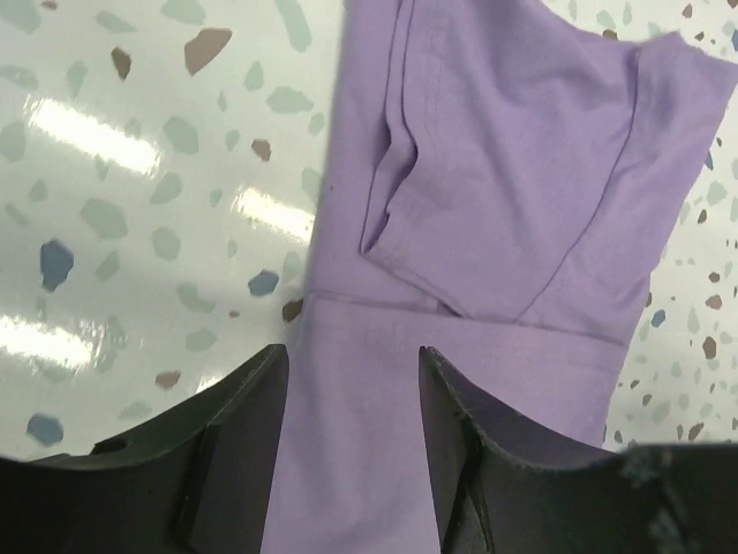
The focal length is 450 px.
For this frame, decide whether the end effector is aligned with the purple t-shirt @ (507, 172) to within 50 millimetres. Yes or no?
No.
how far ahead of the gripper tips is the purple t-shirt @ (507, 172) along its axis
Still 149 millimetres.
